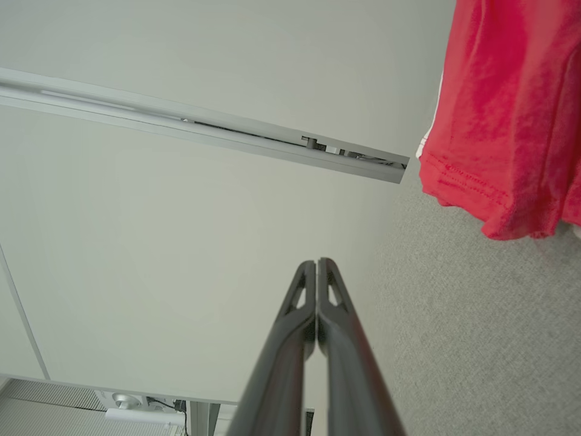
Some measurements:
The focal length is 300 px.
**how far away is the surface at [514, 324] from the camera in this shot**
155 mm.

**Which is farther away in this picture, the surface at [187, 359] or the surface at [268, 44]?**
The surface at [187, 359].

**Report the depth value at the surface at [170, 129].**
698 mm.

**Work out how far the surface at [180, 186] is from the camera's viewpoint.**
743 mm.

**Find the depth of the surface at [60, 94].**
681 mm.

**Estimate the distance from the camera to the surface at [167, 206].**
764 mm.

